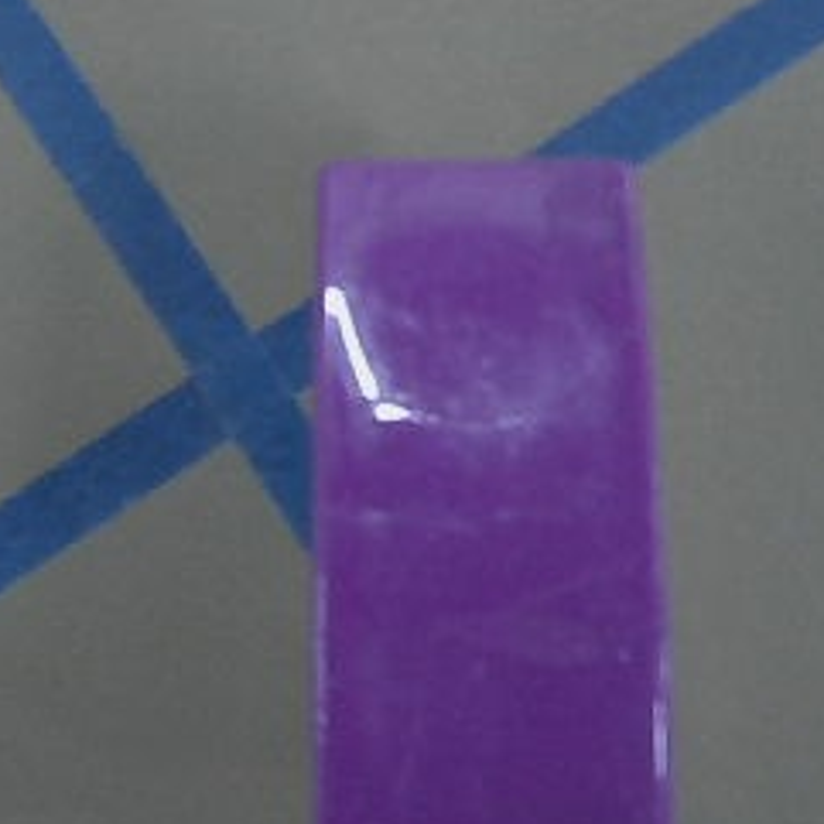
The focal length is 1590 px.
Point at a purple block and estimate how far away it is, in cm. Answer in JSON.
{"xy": [535, 562], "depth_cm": 15.0}
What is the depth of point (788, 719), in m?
0.21
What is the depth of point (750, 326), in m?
0.21
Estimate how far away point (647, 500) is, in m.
0.15
